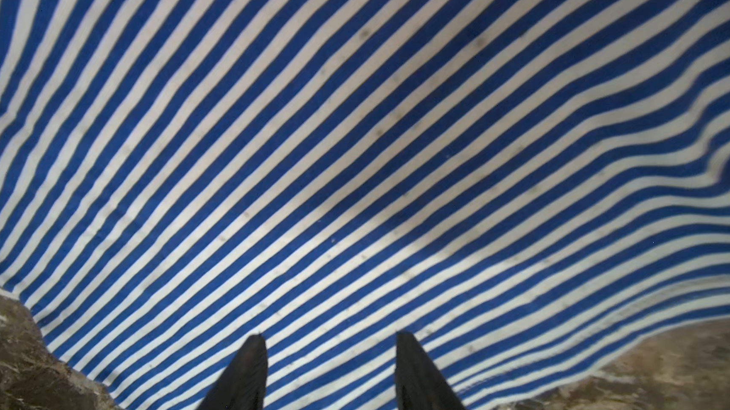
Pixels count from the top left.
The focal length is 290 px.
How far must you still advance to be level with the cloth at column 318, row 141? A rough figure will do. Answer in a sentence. The approach depth from the fingertips to the cloth at column 318, row 141 is about 2 in.
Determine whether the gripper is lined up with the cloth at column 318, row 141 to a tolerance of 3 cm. nope
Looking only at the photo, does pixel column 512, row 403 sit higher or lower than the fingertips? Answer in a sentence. In the photo, pixel column 512, row 403 appears lower than the fingertips.
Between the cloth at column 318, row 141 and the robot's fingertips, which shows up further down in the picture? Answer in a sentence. In the picture, the robot's fingertips appear further down.
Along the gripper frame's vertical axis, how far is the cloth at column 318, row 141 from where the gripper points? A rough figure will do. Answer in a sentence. The up/down offset of the cloth at column 318, row 141 from the tool axis, in gripper coordinates, is 2 in up.
